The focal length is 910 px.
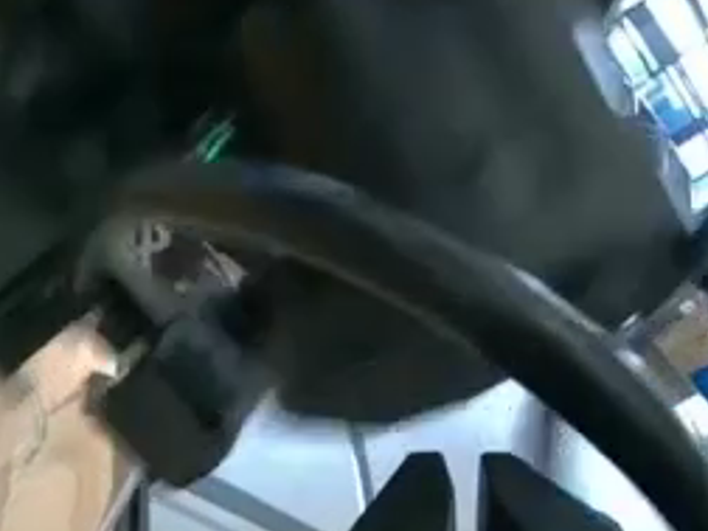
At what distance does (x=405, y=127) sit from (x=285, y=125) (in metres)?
0.018

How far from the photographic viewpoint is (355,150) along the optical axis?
0.428 feet

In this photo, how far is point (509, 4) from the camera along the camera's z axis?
0.457 feet

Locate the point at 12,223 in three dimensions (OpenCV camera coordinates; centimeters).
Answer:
(-5.7, -0.7, 15.4)

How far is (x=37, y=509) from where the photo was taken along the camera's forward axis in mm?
370

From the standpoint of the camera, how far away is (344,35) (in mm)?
134

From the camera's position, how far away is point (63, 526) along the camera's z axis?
375mm

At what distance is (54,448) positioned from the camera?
39.7 centimetres

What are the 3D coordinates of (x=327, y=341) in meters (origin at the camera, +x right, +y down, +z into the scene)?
(-0.004, 0.012, 0.139)

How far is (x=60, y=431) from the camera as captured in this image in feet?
1.330

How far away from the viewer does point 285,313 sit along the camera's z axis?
0.461 feet

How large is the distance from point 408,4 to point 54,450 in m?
0.317

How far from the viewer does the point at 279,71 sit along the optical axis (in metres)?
0.137

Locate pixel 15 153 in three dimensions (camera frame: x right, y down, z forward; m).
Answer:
(-0.057, -0.019, 0.156)
